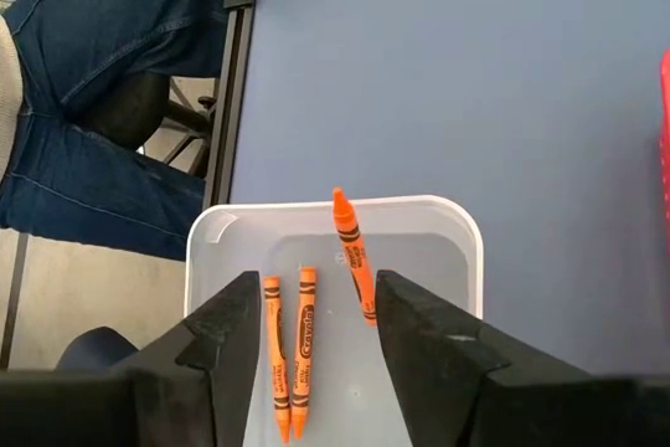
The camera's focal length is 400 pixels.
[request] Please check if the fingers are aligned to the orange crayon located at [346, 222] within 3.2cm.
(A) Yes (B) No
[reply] (A)
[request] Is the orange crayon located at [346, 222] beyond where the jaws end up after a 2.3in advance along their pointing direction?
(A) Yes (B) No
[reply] (B)
